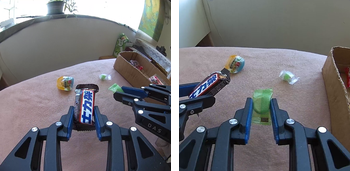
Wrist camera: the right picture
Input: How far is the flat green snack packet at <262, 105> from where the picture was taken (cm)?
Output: 12.0
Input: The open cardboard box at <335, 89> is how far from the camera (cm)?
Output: 12.9
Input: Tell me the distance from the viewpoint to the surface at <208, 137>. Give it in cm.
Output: 6.3
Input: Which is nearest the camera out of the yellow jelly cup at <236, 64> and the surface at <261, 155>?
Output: surface at <261, 155>
